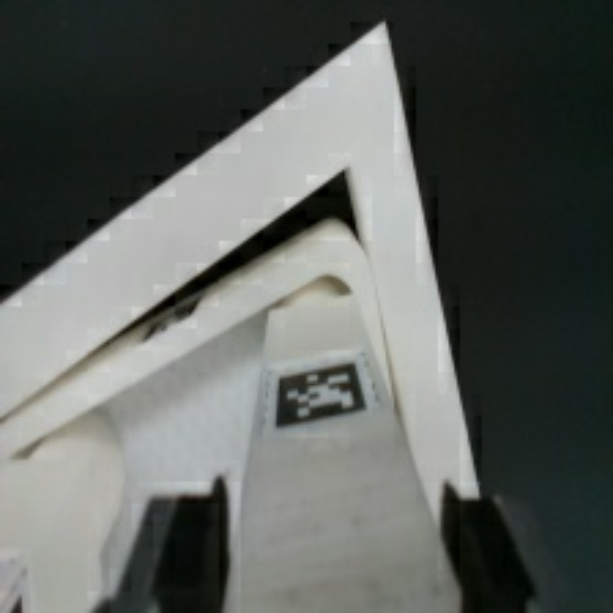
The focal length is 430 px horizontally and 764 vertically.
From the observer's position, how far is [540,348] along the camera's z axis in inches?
7.37

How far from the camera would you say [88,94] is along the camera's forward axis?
17.1 centimetres

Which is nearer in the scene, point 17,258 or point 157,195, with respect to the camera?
point 157,195

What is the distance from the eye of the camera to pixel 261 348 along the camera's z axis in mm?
184

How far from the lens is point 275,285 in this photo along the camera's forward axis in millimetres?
155

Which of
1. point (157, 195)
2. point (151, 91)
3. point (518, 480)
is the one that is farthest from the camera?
point (518, 480)

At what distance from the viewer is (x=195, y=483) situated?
0.19 metres

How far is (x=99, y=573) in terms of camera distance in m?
0.16

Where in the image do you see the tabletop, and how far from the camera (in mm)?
[461, 181], 178 mm

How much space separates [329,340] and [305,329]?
0.02 metres

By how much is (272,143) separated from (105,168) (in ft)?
0.24

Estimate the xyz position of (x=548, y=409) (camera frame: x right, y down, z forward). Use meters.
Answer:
(0.104, 0.027, 0.191)

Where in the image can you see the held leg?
(329, 480)

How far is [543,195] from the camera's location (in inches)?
7.08

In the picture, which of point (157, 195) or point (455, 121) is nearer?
point (157, 195)

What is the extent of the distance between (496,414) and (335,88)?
0.11 meters

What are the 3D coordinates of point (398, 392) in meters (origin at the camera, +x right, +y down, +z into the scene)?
(0.033, 0.019, 0.161)

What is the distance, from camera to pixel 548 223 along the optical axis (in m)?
0.18

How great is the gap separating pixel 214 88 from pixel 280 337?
0.234ft
